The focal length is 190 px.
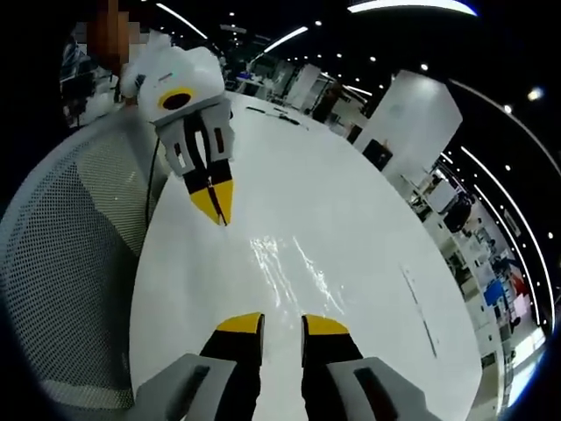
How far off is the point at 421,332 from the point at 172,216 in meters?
0.576

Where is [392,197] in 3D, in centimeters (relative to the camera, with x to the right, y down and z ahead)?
(59.4, -13.6, 86.0)

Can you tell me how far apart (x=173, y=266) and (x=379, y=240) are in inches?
19.69

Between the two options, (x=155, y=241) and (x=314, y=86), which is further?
(x=314, y=86)

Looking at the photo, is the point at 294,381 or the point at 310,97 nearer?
the point at 294,381

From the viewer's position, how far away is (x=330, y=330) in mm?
84

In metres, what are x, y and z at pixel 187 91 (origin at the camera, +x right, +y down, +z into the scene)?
(-0.072, -0.101, 0.102)

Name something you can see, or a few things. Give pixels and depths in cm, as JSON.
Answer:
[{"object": "bag", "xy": [289, 262], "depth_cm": 29.2}]

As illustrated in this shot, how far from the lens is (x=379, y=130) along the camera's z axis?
2.009 metres

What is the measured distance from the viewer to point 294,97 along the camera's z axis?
440.1 cm

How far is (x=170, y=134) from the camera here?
0.149 metres

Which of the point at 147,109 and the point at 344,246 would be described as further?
the point at 344,246

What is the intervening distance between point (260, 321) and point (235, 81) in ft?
16.181

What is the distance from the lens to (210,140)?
162mm

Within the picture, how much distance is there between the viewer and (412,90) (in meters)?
1.510

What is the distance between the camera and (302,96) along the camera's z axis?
14.280ft

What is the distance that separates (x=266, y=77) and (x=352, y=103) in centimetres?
245.2

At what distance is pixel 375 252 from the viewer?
42.5 cm
